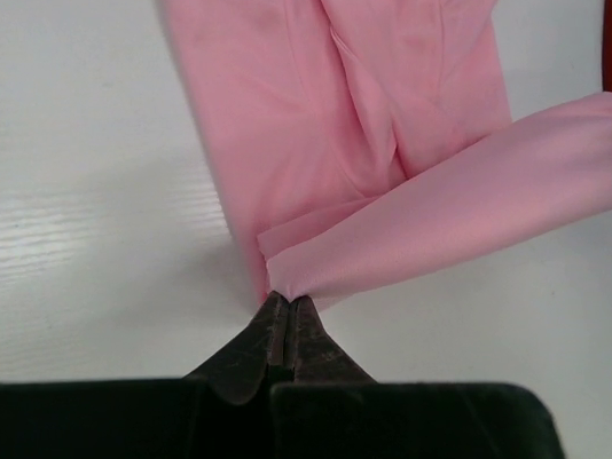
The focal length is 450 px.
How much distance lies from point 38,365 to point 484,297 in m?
0.302

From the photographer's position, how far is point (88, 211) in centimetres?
24.0

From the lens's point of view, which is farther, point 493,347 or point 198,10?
point 493,347

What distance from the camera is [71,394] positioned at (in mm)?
33

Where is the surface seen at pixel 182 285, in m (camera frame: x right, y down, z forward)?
(-0.071, 0.033, 0.258)

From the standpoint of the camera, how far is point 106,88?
246 millimetres

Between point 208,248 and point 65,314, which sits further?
point 208,248

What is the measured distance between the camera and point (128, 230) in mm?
248

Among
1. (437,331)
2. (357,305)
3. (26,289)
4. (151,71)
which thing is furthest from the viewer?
(437,331)

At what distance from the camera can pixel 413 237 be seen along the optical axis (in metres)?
0.164

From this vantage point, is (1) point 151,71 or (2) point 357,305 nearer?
(1) point 151,71

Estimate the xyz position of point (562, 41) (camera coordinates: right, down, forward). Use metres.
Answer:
(0.222, -0.163, 0.392)

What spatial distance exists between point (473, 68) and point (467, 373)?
9.25 inches

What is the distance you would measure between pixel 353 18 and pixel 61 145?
7.65 inches

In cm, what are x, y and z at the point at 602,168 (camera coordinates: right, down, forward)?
(14.9, -3.0, 22.3)

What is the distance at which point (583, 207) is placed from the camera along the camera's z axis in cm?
22.1

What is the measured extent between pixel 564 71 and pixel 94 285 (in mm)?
407

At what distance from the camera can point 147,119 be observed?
0.254 meters

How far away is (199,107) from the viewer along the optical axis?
0.266m

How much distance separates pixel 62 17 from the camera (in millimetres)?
240

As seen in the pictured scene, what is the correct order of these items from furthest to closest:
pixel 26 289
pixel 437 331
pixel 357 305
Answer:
pixel 437 331, pixel 357 305, pixel 26 289

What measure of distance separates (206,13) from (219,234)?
130 millimetres

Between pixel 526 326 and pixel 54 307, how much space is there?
34.3 centimetres
